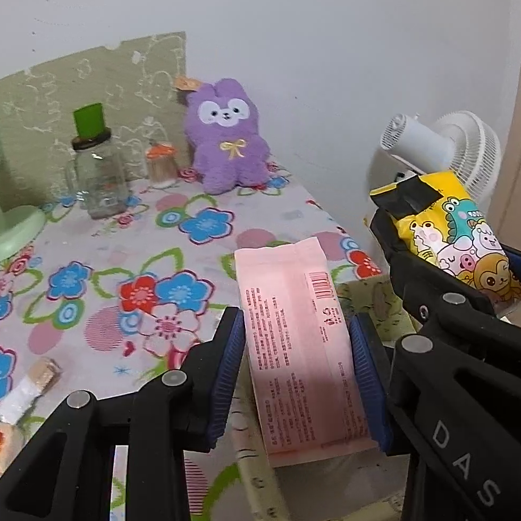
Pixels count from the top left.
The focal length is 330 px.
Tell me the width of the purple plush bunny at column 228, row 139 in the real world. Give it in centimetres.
around 12.3 centimetres
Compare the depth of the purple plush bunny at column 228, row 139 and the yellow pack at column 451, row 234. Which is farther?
the purple plush bunny
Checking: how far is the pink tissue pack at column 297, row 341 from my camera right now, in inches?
around 4.5 inches
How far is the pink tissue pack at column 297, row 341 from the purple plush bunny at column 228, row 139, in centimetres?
around 47.2 centimetres
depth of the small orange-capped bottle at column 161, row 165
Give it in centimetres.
around 54.5 centimetres
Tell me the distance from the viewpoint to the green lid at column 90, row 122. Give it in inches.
around 16.2 inches
